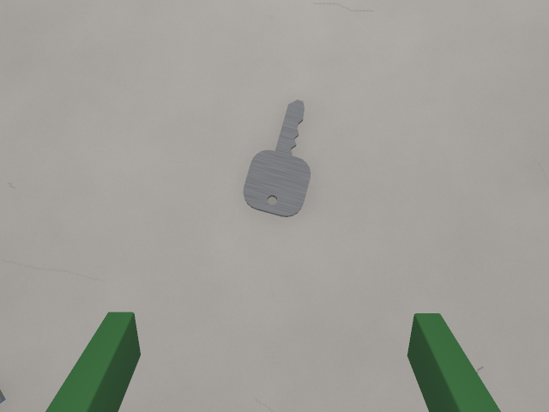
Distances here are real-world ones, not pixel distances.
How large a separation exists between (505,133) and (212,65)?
0.421ft

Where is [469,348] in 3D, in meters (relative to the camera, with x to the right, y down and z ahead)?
(0.075, 0.055, 0.166)

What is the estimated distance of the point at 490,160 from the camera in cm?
17.9

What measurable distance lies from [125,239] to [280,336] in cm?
7.2

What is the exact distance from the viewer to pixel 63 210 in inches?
6.80

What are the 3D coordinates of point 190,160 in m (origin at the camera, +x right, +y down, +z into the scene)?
(-0.035, -0.019, 0.177)

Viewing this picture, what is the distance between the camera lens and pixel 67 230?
171mm

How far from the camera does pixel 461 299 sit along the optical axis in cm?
16.9

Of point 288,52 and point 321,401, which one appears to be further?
point 288,52

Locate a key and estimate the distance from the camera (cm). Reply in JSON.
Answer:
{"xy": [280, 171], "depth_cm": 17.4}

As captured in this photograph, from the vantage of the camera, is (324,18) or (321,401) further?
(324,18)

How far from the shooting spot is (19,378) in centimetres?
16.1

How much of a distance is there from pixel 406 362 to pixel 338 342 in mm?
27

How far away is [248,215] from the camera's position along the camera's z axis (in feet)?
0.569

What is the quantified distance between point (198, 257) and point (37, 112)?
0.302 ft

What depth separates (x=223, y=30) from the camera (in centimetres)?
18.8

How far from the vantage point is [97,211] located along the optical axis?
0.567 feet
